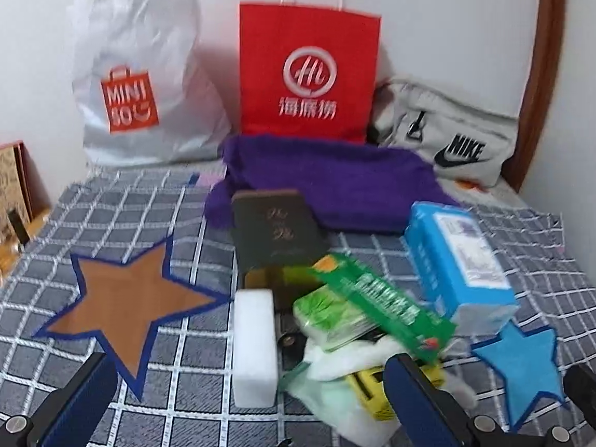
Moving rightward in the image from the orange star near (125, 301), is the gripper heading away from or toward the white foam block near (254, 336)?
toward
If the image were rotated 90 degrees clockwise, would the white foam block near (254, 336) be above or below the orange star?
below
